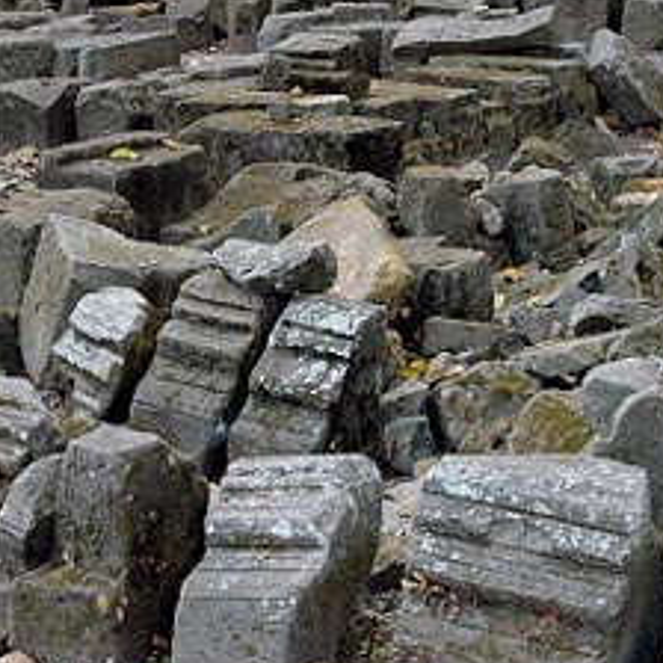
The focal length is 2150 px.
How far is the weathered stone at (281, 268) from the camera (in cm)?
607.8
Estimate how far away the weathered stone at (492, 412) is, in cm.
605.1
